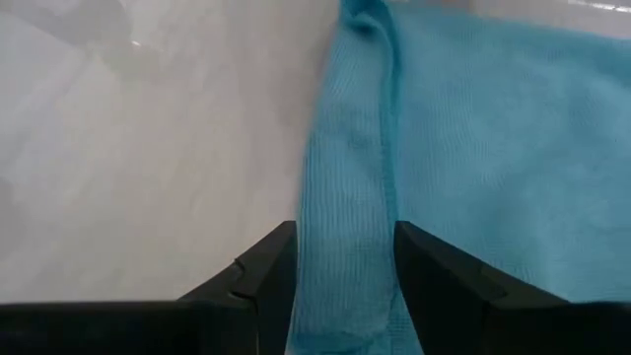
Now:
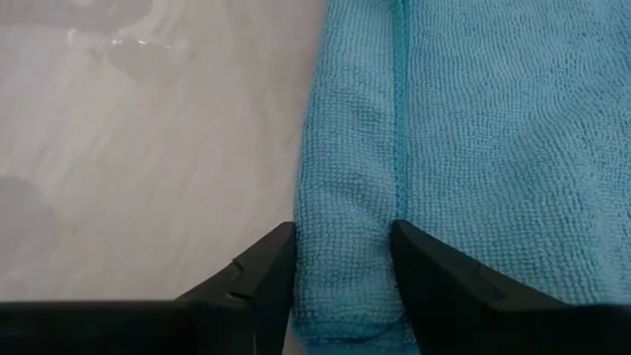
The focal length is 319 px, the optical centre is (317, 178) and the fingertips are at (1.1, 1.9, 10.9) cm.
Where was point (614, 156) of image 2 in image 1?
[562, 211]
